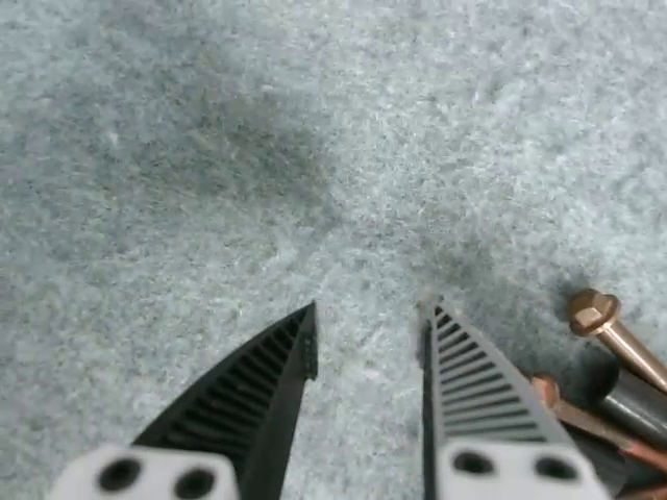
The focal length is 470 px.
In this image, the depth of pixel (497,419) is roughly 8.6 cm.
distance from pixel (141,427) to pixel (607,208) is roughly 20.2 cm
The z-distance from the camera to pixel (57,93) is 18.4 cm.
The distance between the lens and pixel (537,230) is 19.0 cm.
